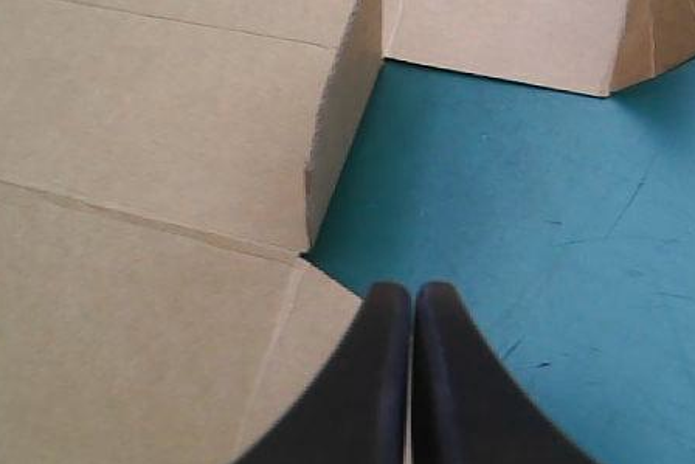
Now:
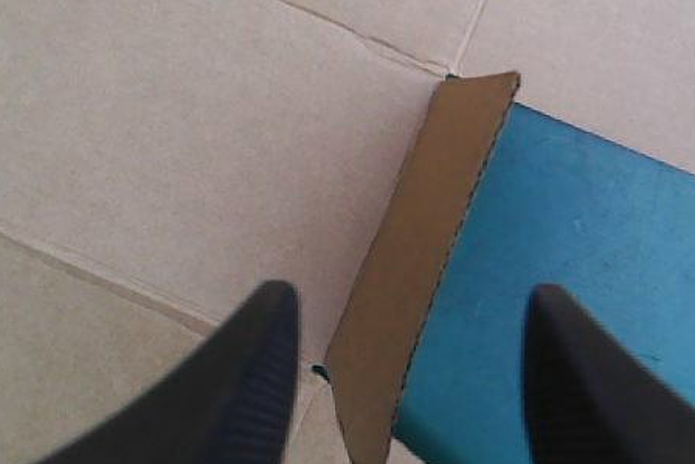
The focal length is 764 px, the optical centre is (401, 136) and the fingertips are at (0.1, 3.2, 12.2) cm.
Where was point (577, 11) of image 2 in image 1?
[460, 7]
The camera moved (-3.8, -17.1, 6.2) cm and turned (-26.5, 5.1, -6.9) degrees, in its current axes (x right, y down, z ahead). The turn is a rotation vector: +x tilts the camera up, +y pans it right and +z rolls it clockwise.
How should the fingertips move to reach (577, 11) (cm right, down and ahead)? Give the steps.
Same point in image 1: (460, 7)
Lens distortion: small
With the camera's turn undone = (460, 7) rotated by (26.5, -5.1, 6.9) degrees = (439, -412)
Shift in y = -412 − 11 = -423 px
Pixels from centre = -412 − 136 = -548 px
Depth = (focal length × move down − pixels from centre × move ahead) / shift = (764 × (-17.1) − (-548) × 6.2) / (-423) = (-13064.4 − (-3397.6)) / (-423) = -9666.8 / (-423) = 22.9 cm
Right of the camera = (x − centre x) × depth / focal length = (577 − 401) × 22.9 / 764 = 5.3 cm
Down from the camera = (y − centre y) × depth / focal length = (11 − 136) × 22.9 / 764 = -3.7 cm
From the fingertips = (right, down, depth) − fingertips = (5.3, -3.7, 22.9) − (0.1, 3.2, 12.2) = (5.2, -6.9, 10.7) cm
Between the fingers? no
